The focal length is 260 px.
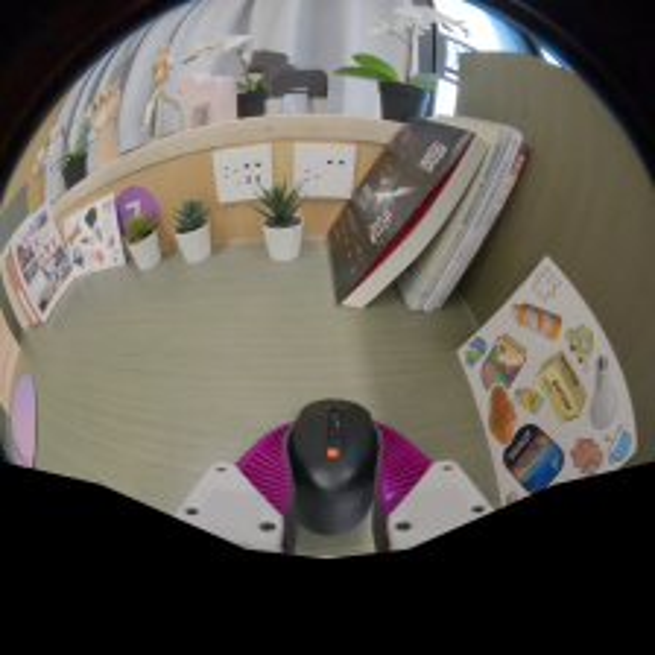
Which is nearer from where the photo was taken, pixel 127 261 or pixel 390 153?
pixel 390 153

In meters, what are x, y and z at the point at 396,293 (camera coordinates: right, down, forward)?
(0.090, -0.043, 0.327)

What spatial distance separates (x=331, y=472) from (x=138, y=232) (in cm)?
44.3

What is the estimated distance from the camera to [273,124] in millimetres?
267

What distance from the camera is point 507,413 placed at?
0.181m

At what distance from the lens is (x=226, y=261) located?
14.30 inches

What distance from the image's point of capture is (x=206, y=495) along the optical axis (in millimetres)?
71

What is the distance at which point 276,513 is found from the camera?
0.068 meters

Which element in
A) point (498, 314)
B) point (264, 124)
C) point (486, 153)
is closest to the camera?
point (486, 153)

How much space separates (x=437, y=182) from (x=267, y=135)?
24.9 cm

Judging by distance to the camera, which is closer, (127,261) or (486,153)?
(486,153)

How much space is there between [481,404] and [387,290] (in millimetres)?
186

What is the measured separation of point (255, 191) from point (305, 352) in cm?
25.8

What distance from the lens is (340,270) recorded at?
1.056ft

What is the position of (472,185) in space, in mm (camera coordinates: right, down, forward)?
(141, -137, 191)

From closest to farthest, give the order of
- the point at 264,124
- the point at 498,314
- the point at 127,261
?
1. the point at 498,314
2. the point at 264,124
3. the point at 127,261

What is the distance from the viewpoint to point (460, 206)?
0.211m

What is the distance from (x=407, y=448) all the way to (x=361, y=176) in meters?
0.367

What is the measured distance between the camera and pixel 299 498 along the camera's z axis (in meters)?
0.109

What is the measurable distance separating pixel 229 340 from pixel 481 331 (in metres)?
0.269

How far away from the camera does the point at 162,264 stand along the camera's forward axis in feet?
1.190

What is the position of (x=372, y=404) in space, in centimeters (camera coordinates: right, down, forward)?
(4.0, 7.0, 22.1)

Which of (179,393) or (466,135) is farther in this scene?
(179,393)
